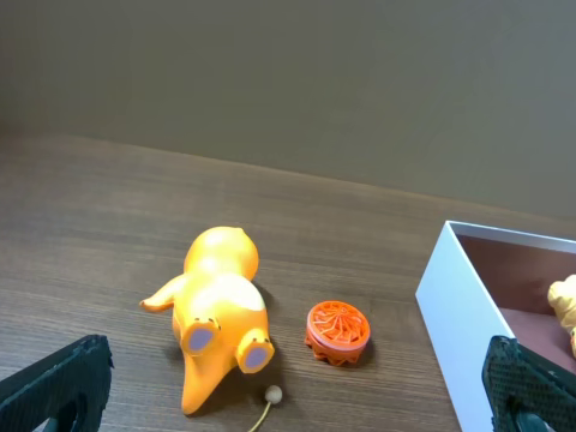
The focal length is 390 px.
If the small orange ridged disc at (337, 337) were turned to face toward the toy at (211, 295), which way would it face in the image, right or left?
A: right
B: left

B: left

If I want to set a napkin beside the toy at (211, 295) on the side facing the small orange ridged disc at (337, 337), which side of the toy at (211, 295) is that in the image, left or right?
A: left
B: right

B: right

